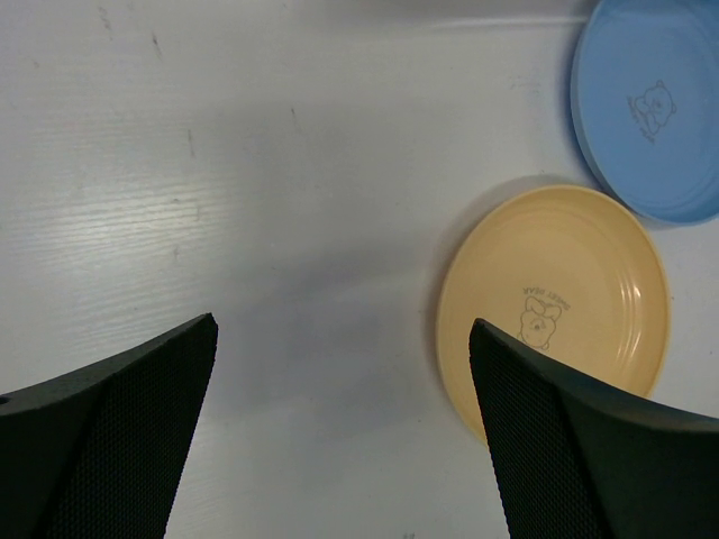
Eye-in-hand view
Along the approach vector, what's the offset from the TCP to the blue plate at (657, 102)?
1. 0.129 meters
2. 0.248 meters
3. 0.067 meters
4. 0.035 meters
2
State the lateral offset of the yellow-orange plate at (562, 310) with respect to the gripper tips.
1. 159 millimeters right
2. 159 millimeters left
1
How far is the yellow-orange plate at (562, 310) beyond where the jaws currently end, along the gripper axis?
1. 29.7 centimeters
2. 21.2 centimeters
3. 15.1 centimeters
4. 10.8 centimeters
4
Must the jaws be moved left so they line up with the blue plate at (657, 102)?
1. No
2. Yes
1
